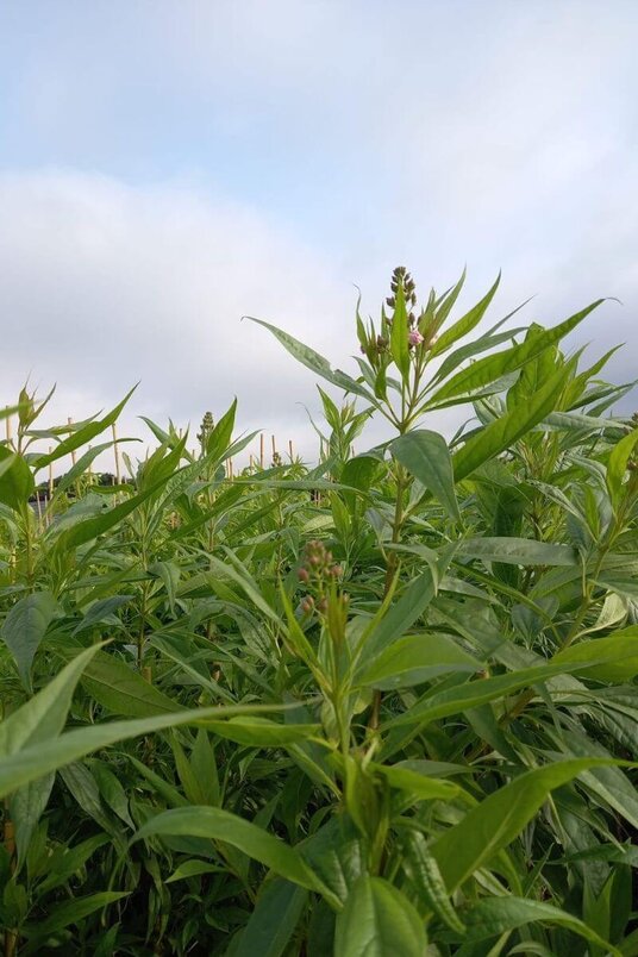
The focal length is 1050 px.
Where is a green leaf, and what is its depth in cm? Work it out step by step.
Location: (479, 693)
Edges: (388, 721), (590, 662)
Size in the image = sqrt((590 - 388)^2 + (721 - 662)^2) = 210 px
True size ≈ 11.4 cm
Depth = focal length * true size / size in the image = 1050 * 11.4 / 210 = 57.0 cm
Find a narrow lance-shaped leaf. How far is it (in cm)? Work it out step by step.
Location: (237, 838)
Edges: (158, 814), (330, 895)
Size in the image = sqrt((330 - 158)^2 + (895 - 814)^2) = 190 px
True size ≈ 9.6 cm
Depth = focal length * true size / size in the image = 1050 * 9.6 / 190 = 53.1 cm
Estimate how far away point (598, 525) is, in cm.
81.9
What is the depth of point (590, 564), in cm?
82.7
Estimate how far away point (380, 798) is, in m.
0.554
